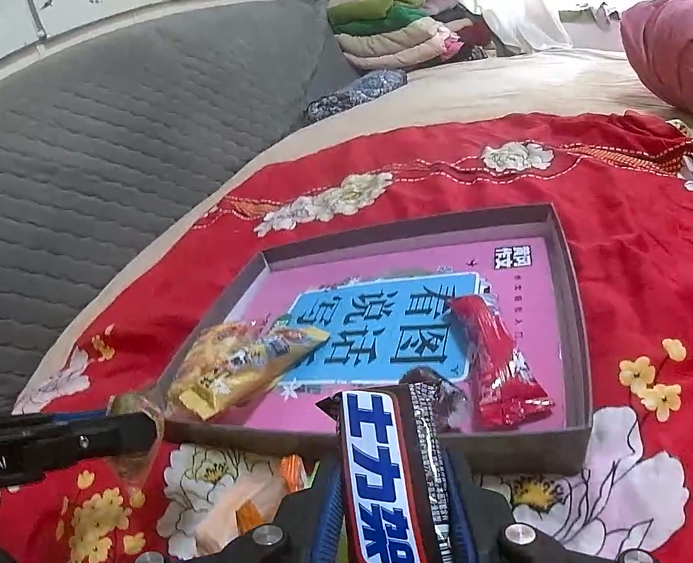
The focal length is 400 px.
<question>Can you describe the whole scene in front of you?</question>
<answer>I'm looking at a bed with a red floral cover, where a shallow open box with a pink and blue printed inside holds a few wrapped snacks. A dark-wrapped bar with large white Chinese characters is at my gripper, and more wrapped items lie just outside the box. Behind are a grey quilted surface on the left and a stack of folded bedding at the back.</answer>
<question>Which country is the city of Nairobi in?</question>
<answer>Nairobi is in Kenya.</answer>
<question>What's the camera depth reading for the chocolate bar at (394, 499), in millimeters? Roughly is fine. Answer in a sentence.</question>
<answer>The chocolate bar at (394, 499) has a depth from the camera of 88 mm.</answer>
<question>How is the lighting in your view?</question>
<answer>It's bright, with the strongest light at the top right, where the background looks washed out.</answer>
